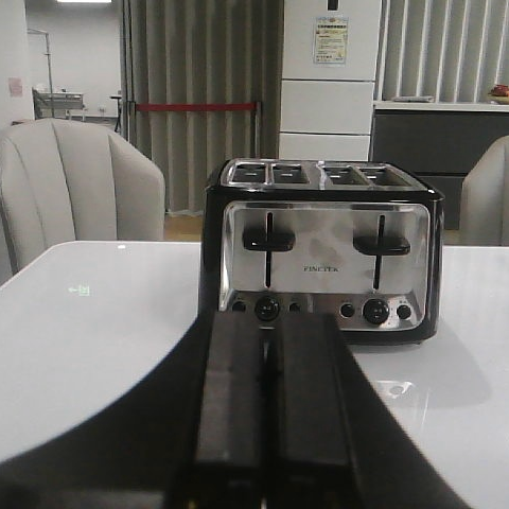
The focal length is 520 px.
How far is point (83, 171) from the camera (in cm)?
162.2
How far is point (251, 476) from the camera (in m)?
0.07
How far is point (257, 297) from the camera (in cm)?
55.3
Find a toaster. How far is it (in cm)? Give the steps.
Position in the image: (336, 238)
Edges: (202, 243), (440, 257)
Span in pixels = √((440 - 202)² + (257 - 243)²) = 238 px
Real span ≈ 25.0 cm
Depth = focal length × real span / span in pixels = 520 × 25.0 / 238 = 54.6 cm
